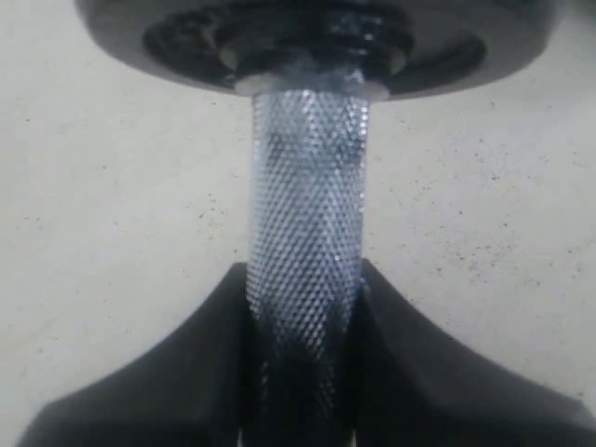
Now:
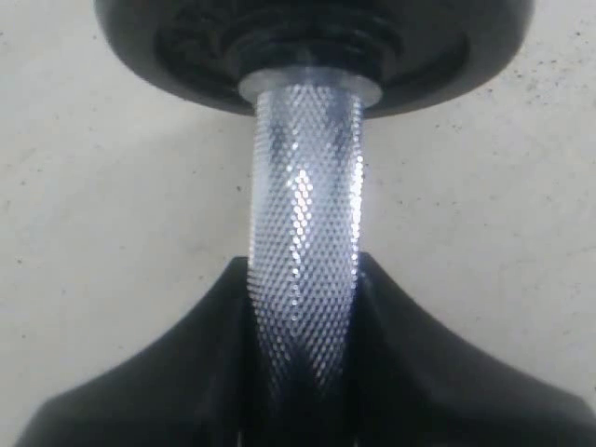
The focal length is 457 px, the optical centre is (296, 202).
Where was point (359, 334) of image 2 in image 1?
on the gripper
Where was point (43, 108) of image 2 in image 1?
[63, 282]
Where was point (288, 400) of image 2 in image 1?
moved
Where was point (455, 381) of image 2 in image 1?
on the gripper
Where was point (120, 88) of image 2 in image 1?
[132, 264]
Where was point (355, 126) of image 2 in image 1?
moved
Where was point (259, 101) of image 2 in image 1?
moved
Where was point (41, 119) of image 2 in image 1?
[60, 292]
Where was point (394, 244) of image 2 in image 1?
hidden
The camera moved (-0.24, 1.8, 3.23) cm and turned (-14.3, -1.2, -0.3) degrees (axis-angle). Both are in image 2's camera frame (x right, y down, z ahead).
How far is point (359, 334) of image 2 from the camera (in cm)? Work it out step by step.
In image 1: it moves with the camera, so can't triangulate
Estimated depth ≈ 9.6 cm
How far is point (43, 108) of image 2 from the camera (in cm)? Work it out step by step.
In image 1: (63, 282)
Lens distortion: small
With the camera's turn undone = (63, 282) rotated by (14.3, 1.2, 0.3) degrees = (77, 166)
Shift in y = 166 - 108 = 58 px
Pixels from centre = 166 - 202 = -36 px
Depth = (focal length × move down - pixels from centre × move ahead) / shift = (457 × 1.8 - (-36) × 3.23) / 58 = (822.6 - (-116.28)) / 58 = 938.88 / 58 = 16.2 cm
